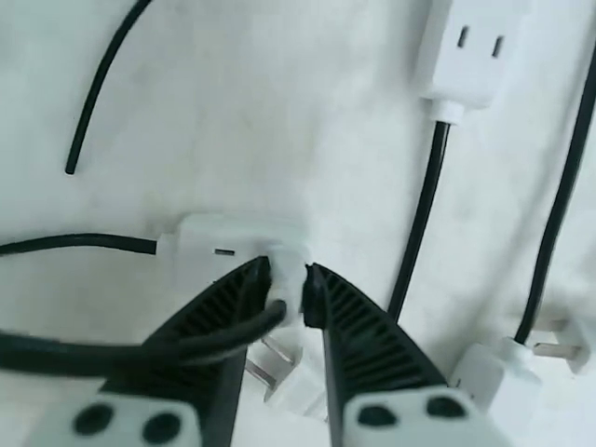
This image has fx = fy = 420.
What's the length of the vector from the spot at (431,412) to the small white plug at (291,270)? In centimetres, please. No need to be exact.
6 cm
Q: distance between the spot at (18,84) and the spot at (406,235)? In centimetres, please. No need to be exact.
15 cm
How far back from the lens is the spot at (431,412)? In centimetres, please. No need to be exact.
8 cm
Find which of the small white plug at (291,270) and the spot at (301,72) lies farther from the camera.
The spot at (301,72)
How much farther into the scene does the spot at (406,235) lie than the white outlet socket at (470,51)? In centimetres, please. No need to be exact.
3 cm
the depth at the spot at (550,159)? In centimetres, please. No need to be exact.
15 cm
